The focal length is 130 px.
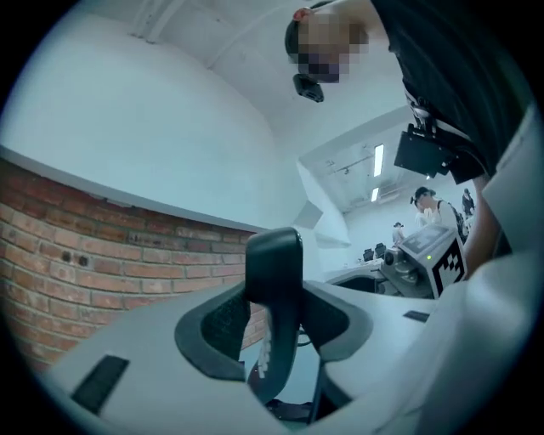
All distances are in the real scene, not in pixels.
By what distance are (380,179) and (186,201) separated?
5.087 metres

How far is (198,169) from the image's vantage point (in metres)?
0.521

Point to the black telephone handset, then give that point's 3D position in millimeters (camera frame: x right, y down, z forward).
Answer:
(274, 280), at (2, 45, 84)

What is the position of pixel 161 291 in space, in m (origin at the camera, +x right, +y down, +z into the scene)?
(-0.419, 0.288, 0.355)

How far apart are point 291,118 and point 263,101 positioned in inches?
19.19

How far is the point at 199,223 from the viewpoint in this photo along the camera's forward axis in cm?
58.6

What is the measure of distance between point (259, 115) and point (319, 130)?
88.9 cm

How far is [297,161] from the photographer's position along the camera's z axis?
1182 millimetres

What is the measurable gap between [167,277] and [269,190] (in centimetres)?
80.5

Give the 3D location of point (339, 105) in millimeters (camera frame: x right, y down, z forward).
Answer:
(713, -1166, 1011)

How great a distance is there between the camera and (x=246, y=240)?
0.796 m

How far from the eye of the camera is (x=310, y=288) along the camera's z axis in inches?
3.25

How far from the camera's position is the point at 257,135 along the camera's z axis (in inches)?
45.78

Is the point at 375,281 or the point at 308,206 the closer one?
the point at 375,281

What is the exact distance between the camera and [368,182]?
3528 mm

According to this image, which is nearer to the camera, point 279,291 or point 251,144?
point 279,291

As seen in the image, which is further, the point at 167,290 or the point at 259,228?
the point at 259,228

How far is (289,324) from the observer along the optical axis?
0.085 m
